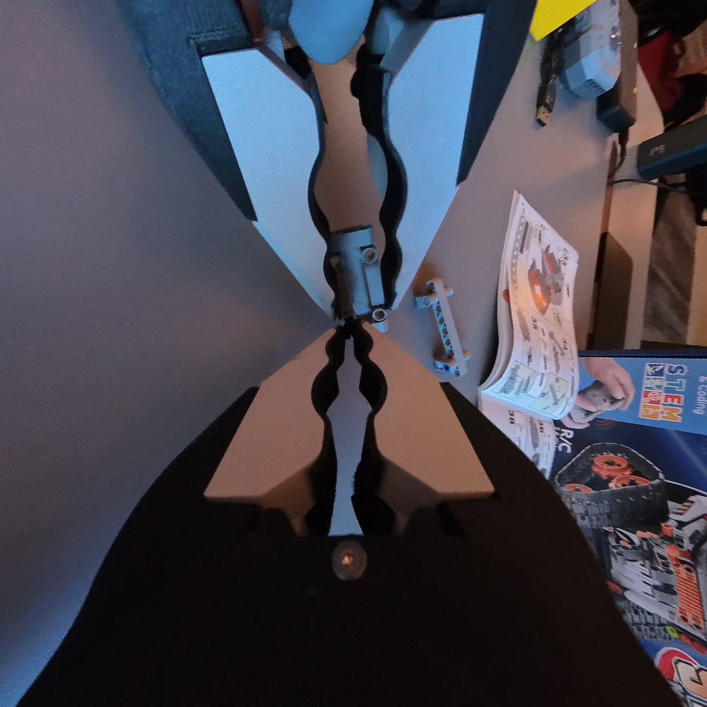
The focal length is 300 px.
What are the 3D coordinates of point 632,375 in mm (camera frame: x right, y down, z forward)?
(245, 20, 260)

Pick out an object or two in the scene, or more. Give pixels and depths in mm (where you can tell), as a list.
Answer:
- open instruction booklet [535,306]: 270 mm
- blue pin [446,368]: 207 mm
- blue toy box [631,497]: 237 mm
- dark adapter [673,153]: 393 mm
- small black pin [347,323]

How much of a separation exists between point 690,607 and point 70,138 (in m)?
0.423

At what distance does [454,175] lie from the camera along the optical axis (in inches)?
3.88

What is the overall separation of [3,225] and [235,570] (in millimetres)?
140

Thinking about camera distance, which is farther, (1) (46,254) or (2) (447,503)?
(1) (46,254)

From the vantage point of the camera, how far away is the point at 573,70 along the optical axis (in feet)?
0.944

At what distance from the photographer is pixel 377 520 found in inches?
7.17

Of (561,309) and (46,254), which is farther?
(561,309)

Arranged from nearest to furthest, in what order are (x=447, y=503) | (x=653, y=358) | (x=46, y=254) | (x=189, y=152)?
(x=447, y=503), (x=46, y=254), (x=189, y=152), (x=653, y=358)

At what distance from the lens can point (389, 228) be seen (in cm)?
11.3

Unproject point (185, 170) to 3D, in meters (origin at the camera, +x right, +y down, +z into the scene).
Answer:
(-0.074, -0.081, 0.131)

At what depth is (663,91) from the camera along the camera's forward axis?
73.97 inches

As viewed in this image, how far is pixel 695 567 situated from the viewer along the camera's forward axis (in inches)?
7.91

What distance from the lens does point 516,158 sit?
0.875ft

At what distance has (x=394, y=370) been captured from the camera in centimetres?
10.1

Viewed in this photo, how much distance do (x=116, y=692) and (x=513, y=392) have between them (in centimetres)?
26.4

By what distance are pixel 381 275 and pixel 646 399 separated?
0.267m
